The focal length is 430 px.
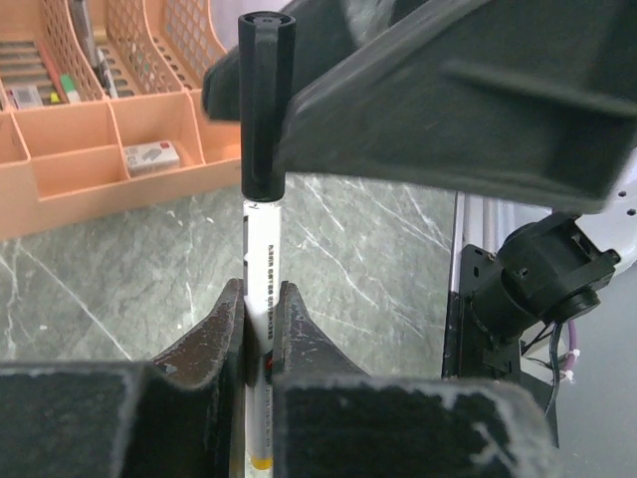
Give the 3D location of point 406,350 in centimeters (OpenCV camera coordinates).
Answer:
(8.7, 11.1, 43.5)

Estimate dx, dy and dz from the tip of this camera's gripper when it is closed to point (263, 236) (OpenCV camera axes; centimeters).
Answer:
(0.4, -1.9, -4.3)

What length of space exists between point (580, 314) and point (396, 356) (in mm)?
165

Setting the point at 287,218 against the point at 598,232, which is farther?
the point at 287,218

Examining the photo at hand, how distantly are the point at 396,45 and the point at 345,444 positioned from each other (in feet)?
0.223

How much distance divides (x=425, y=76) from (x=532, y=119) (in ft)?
0.100

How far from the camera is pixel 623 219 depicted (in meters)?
0.369

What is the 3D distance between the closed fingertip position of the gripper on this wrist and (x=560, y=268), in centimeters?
32.2

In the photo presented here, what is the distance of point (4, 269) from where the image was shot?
0.346 meters

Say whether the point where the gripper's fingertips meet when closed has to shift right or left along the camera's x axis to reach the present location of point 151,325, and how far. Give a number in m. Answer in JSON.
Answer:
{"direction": "left", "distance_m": 0.128}

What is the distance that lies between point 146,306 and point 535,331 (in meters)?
0.406

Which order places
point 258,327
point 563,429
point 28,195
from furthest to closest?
point 563,429
point 28,195
point 258,327

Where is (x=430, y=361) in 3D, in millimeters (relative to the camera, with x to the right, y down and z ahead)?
(111, 123, 437)

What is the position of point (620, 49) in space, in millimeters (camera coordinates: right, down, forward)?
(62, -39, 93)

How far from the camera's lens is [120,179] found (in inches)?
16.08

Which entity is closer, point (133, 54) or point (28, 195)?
point (28, 195)

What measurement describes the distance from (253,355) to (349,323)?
1.106 feet

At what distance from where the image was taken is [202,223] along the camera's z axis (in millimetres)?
447

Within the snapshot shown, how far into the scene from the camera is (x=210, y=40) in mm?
524

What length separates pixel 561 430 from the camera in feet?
1.432

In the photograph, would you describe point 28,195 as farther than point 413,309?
No

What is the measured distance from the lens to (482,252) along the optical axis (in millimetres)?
548

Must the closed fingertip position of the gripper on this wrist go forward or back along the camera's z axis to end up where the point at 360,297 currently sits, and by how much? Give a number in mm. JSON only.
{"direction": "forward", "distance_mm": 309}

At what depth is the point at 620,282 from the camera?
629 mm

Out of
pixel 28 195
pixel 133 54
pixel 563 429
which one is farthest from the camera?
pixel 133 54

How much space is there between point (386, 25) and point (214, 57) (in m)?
0.455

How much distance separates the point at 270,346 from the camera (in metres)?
0.112
